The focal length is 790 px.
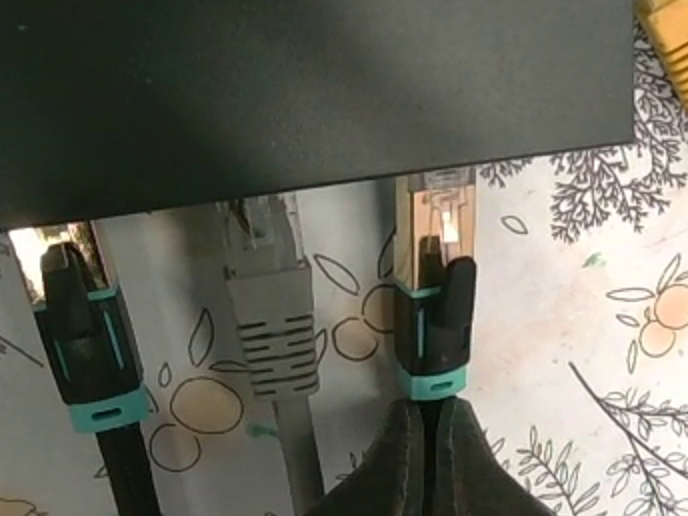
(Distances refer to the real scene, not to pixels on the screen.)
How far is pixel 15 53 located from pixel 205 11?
0.023m

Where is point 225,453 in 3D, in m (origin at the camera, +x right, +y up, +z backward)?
(-0.022, -0.036, -0.147)

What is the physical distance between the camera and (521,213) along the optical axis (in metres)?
0.144

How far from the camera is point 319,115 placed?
4.30 inches

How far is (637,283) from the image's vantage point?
152 mm

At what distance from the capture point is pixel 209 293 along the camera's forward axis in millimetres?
139

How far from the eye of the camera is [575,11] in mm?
110

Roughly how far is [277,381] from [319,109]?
0.049 metres

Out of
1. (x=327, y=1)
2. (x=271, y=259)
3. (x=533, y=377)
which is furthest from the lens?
(x=533, y=377)

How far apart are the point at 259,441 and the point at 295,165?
0.196 ft

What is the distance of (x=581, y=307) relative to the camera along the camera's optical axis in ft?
0.496

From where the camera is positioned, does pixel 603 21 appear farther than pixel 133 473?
No

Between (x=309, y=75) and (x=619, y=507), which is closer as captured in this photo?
(x=309, y=75)

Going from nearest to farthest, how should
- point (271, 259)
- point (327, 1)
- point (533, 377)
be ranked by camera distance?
point (327, 1) → point (271, 259) → point (533, 377)

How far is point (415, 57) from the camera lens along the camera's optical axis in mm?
109

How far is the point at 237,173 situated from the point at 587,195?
70 mm

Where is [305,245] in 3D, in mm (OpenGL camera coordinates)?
(-7, 2, -139)

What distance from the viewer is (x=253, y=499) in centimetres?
15.0

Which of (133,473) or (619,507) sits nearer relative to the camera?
(133,473)

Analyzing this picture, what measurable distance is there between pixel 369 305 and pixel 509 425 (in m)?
0.040

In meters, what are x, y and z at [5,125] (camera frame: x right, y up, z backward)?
(-0.042, 0.016, -0.105)

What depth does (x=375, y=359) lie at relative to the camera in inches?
5.78
